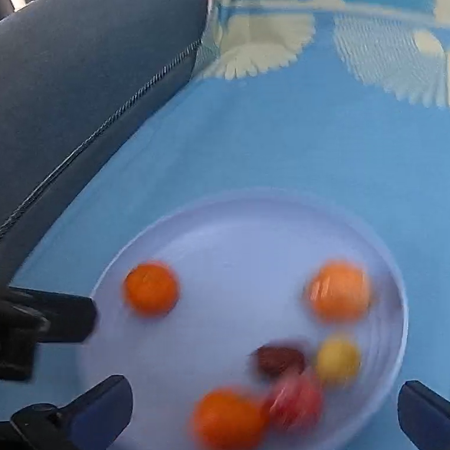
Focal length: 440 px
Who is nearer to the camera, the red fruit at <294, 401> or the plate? red fruit
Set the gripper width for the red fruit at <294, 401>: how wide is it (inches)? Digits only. 1.2
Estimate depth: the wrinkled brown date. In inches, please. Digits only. 9.6
